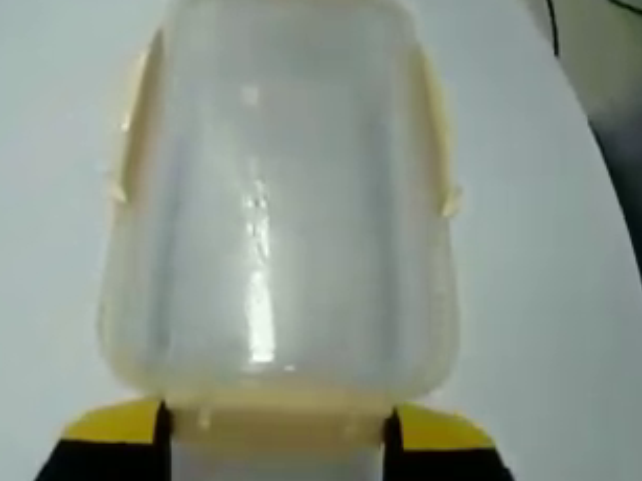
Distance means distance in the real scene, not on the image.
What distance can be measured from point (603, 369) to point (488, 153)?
0.145 m

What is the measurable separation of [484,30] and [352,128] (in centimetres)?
17.2

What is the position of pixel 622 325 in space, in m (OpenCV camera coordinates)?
(0.183, 0.055, 0.219)

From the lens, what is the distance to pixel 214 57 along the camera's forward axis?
0.677 ft

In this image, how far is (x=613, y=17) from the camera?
5.804ft

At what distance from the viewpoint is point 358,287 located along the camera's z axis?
0.607 feet

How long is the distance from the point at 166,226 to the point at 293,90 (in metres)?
0.090

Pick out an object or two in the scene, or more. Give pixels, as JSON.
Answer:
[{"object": "clear plastic container", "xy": [279, 195]}]

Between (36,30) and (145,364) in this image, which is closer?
(145,364)

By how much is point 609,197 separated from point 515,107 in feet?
0.295

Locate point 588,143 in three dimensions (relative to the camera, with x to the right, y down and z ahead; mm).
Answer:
(191, -63, 266)

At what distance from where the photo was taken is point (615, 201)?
0.252 m

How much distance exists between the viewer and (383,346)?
7.06 inches

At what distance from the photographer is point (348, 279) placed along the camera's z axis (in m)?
0.185

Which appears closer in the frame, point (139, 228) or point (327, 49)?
point (139, 228)

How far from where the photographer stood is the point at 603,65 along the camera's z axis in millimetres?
1581

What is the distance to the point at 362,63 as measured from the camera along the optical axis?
21.5cm

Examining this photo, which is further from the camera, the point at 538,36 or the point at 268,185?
the point at 538,36
